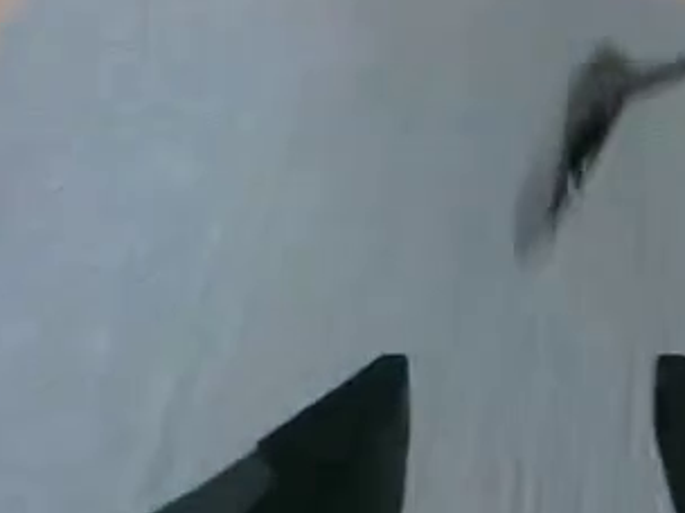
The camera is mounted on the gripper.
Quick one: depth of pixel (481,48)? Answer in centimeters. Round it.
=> 25 cm
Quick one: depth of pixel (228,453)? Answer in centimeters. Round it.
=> 20 cm
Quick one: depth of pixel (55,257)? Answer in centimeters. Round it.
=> 22 cm
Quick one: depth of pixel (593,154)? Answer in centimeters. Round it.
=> 24 cm
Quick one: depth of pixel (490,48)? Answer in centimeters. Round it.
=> 25 cm
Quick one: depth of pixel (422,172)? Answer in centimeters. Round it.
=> 23 cm
